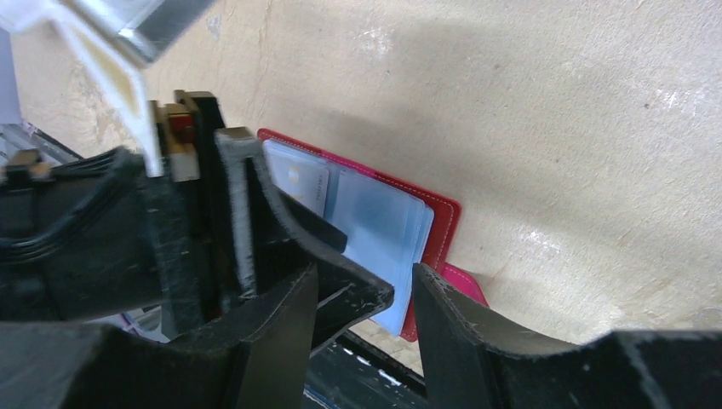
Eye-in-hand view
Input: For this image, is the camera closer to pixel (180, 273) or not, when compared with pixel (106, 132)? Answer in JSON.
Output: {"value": true}
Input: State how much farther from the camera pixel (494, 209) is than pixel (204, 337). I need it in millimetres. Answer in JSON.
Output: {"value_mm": 135}
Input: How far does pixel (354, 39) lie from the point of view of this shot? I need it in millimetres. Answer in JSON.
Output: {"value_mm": 221}
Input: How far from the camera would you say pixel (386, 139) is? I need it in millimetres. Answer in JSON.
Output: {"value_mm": 227}
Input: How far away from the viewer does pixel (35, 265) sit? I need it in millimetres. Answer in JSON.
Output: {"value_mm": 113}
